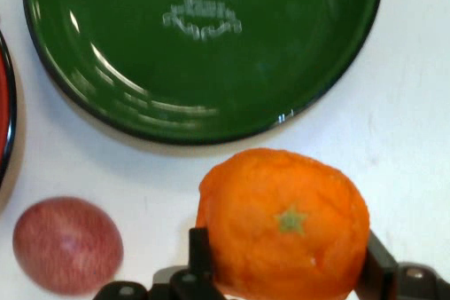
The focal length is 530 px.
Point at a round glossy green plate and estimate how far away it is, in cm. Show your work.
Position in the image: (203, 41)
Edge pixels: (34, 46), (361, 46)
Size in pixels = 361 − 34 = 327 px
Physical size ≈ 20.4 cm
Depth = focal length × physical size ÷ size in pixels = 530 × 20.4 ÷ 327 = 33.1 cm
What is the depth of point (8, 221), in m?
0.362
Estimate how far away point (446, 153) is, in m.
0.340
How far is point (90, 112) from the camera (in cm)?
34.0
